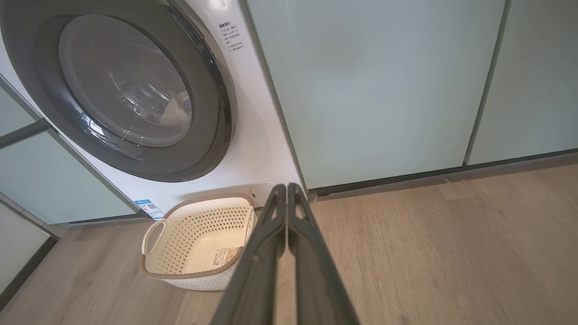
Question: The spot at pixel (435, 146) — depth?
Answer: Close to 524 millimeters.

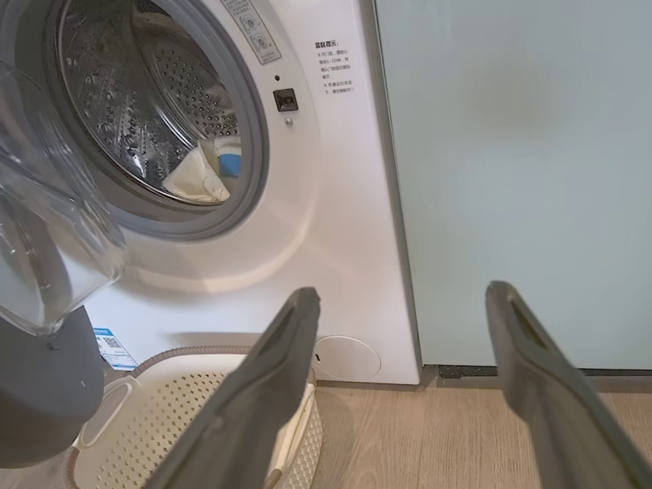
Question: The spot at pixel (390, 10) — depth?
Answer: Close to 341 millimeters.

